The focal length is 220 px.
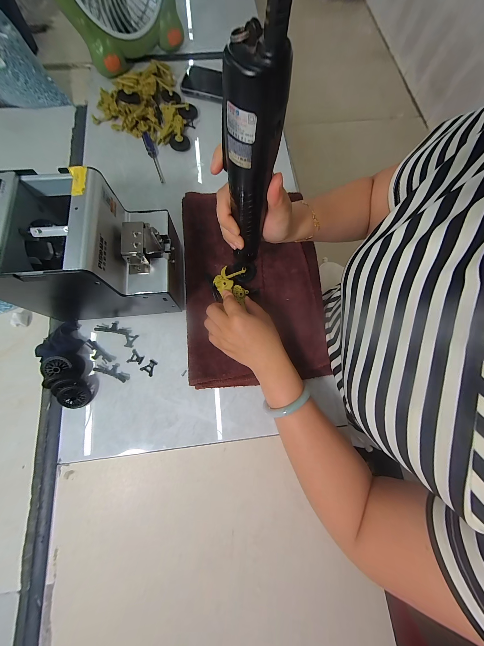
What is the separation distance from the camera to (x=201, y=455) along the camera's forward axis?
0.298 meters

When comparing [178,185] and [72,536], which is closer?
[72,536]

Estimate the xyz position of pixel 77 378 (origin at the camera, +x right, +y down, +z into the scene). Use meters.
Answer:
(-0.224, 0.075, 0.296)

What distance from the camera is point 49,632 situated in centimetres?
24.4

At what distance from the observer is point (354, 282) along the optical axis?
0.254m

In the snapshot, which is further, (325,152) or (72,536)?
(325,152)

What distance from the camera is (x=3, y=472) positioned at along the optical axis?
287 mm

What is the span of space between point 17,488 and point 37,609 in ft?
0.435

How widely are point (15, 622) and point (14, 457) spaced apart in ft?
0.563

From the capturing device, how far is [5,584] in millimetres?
256

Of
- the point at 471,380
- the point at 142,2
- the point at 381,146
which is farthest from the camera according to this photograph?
the point at 381,146

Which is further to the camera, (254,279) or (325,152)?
(325,152)

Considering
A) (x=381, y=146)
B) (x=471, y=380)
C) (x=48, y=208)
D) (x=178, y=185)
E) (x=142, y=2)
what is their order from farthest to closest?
(x=381, y=146) → (x=142, y=2) → (x=178, y=185) → (x=48, y=208) → (x=471, y=380)

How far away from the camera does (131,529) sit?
274mm

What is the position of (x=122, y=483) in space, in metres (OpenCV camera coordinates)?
(-0.158, 0.211, 0.287)

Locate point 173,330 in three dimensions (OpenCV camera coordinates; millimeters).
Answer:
(-107, 12, 342)

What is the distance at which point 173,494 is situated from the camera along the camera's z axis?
11.24 inches

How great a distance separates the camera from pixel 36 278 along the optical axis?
211 millimetres

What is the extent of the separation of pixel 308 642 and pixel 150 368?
0.390 meters

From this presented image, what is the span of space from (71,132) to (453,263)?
68.8cm

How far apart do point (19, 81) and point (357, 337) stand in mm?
762

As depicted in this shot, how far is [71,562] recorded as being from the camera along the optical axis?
263 mm

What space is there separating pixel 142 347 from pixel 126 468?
0.163m
